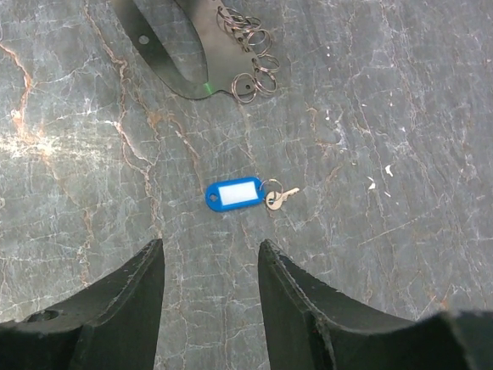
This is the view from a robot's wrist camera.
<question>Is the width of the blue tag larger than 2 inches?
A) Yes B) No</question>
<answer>B)</answer>
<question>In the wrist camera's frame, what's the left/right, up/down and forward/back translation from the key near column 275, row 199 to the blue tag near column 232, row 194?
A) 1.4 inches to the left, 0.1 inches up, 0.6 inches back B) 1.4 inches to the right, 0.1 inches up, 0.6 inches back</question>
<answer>A)</answer>
